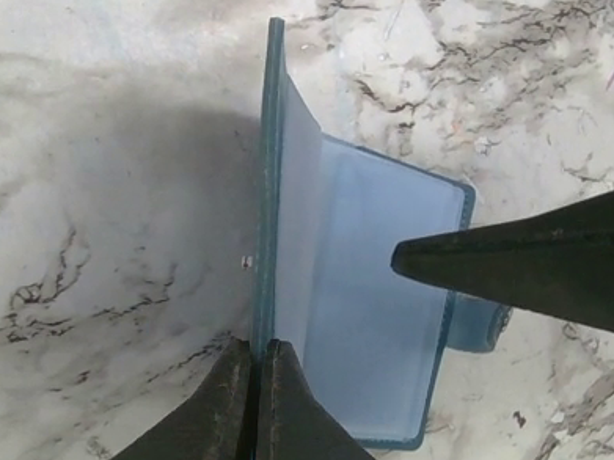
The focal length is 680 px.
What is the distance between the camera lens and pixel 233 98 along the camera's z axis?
21.3 cm

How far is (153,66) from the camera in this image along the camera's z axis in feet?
0.653

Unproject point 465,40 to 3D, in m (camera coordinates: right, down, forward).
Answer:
(0.059, -0.071, 0.259)

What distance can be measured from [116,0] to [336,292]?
4.48 inches

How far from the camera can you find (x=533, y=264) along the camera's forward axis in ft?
0.550

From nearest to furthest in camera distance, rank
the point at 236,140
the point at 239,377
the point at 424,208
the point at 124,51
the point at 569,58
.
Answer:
the point at 239,377 → the point at 124,51 → the point at 236,140 → the point at 424,208 → the point at 569,58

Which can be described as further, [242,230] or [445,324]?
[445,324]

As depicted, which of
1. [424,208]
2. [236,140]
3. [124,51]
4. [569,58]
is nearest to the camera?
[124,51]

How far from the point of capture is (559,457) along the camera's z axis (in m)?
0.314

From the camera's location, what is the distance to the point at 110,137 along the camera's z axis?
0.194 meters

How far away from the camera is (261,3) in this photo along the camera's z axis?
0.215m

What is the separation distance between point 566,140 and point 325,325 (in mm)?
140

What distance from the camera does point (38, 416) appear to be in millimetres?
190

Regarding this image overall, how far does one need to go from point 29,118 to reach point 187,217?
53 mm

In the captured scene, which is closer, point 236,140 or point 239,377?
point 239,377

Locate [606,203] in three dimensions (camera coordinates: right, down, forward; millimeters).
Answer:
(67, -6, 154)

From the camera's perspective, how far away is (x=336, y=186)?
9.11 inches

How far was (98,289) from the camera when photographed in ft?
0.644

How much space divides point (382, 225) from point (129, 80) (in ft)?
0.322

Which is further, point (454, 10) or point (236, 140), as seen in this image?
point (454, 10)

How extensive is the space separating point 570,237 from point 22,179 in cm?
14.1

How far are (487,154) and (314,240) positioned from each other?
9.3 centimetres

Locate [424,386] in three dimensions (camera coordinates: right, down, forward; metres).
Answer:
(0.044, 0.060, 0.256)
